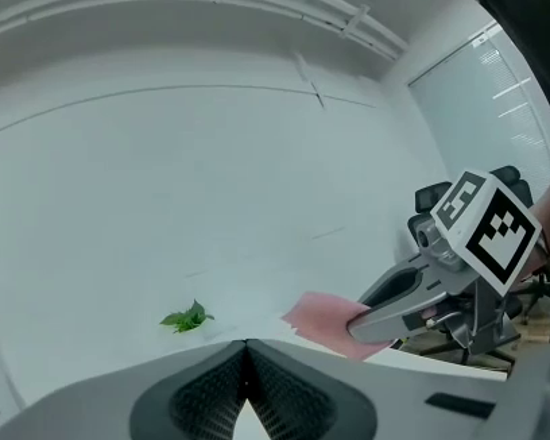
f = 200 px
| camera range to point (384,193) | 168 cm |
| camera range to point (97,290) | 64 cm |
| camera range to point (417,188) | 203 cm |
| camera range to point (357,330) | 18 cm |
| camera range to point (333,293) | 120 cm |
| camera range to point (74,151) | 71 cm |
